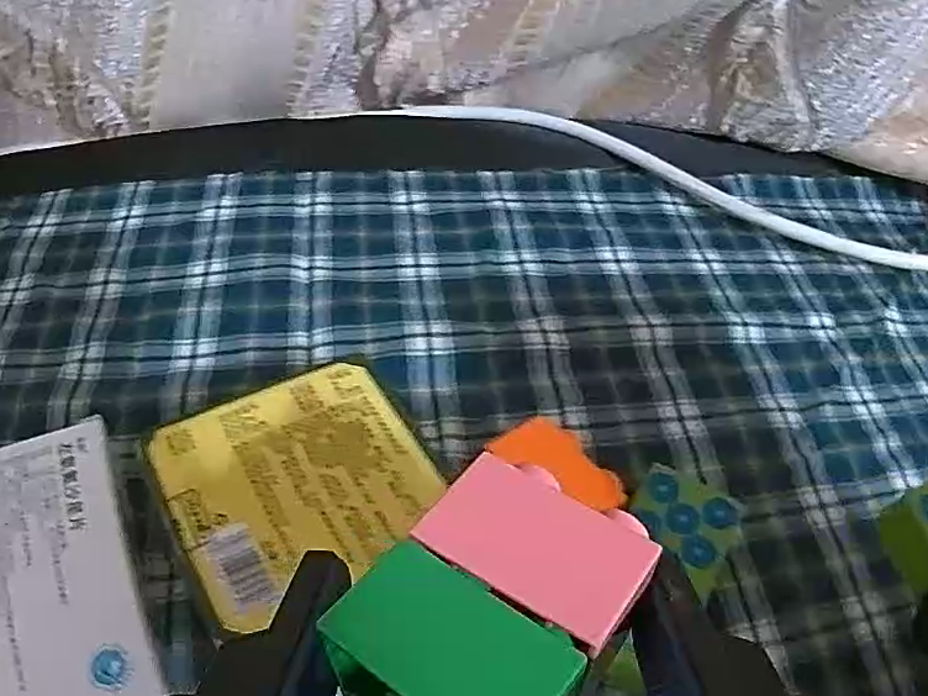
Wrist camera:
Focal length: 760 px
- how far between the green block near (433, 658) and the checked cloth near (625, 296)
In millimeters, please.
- 202 mm.
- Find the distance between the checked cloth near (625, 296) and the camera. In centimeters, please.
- 27.6 cm.
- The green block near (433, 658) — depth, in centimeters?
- 9.3 cm.
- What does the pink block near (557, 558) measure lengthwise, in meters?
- 0.031 m.
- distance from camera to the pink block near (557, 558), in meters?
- 0.103 m.
